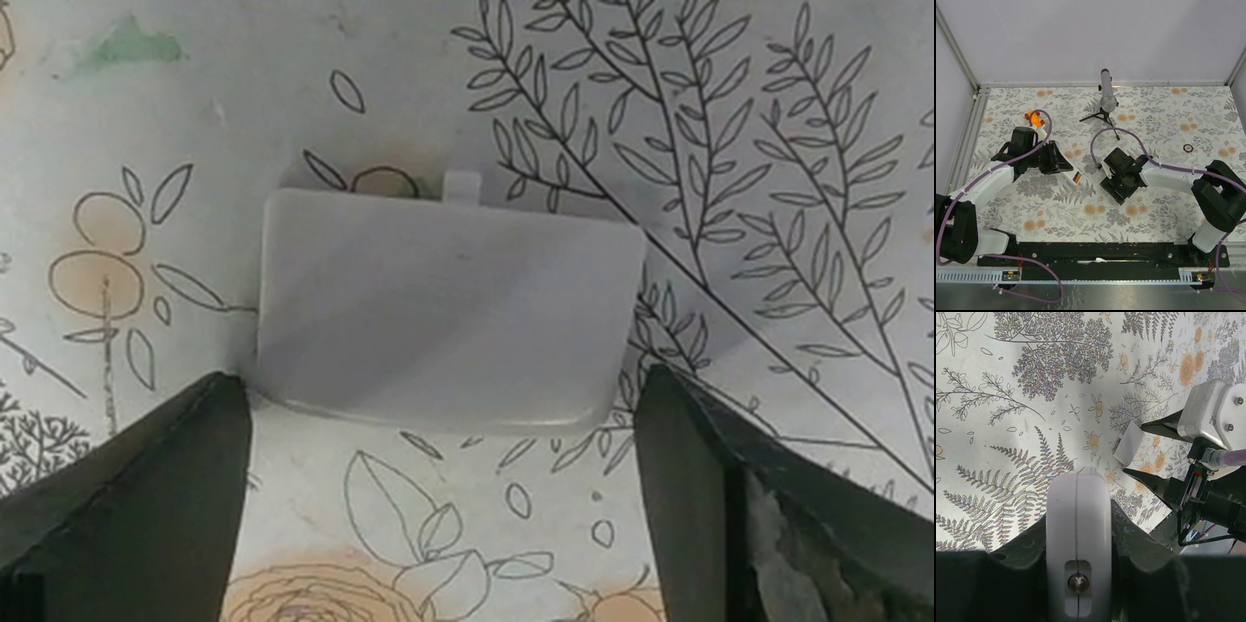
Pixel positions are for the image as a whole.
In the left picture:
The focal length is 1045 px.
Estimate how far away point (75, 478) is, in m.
0.102
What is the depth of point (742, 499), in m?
0.096
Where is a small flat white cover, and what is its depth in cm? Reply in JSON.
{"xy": [451, 302], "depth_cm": 13.5}
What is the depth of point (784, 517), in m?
0.089
